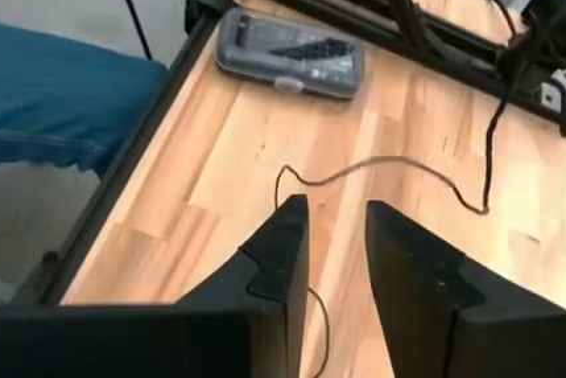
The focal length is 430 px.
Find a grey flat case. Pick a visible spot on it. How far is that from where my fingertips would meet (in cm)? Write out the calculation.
Where the fingertips would meet: at (340, 215), depth ~ 10.9 cm
Grey flat case: at (290, 52), depth ~ 44.1 cm
Forward = object depth - fingertip depth = 44.1 - 10.9 = 33.2 cm
Right of the fingertips ~ -1.9 cm
Down from the fingertips ~ -11.1 cm
Distance = sqrt(forward**2 + right**2 + down**2) = sqrt(33.2**2 + (-1.9)**2 + (-11.1)**2) = 35.1 cm
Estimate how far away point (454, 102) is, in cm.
51.2
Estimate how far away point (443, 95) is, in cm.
51.2
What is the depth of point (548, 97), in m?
0.53
